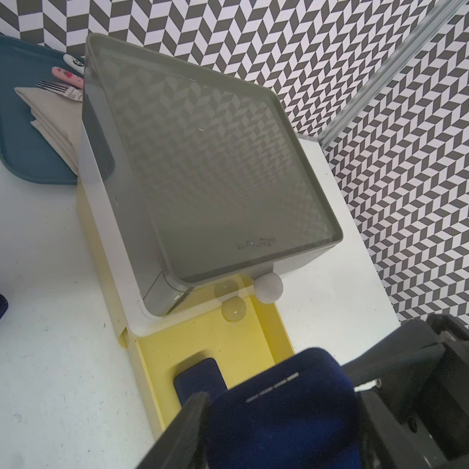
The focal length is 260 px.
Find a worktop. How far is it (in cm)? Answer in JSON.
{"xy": [45, 328], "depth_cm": 28.4}
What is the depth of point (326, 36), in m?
0.570
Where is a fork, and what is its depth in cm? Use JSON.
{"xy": [52, 86], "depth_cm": 37.1}
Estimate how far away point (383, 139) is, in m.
0.766
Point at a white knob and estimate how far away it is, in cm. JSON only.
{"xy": [268, 287], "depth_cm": 25.9}
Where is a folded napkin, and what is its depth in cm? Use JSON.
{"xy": [52, 121], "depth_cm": 34.4}
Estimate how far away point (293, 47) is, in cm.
56.0
